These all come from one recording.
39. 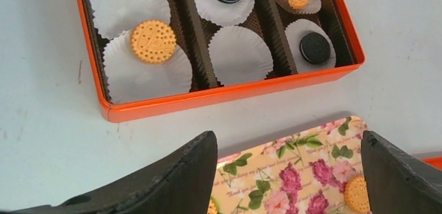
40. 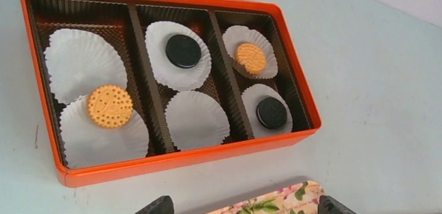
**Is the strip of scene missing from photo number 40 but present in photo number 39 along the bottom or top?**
Bottom.

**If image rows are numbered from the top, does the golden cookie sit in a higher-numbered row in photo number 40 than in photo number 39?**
Yes.

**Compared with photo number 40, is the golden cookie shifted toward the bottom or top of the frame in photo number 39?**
Top.

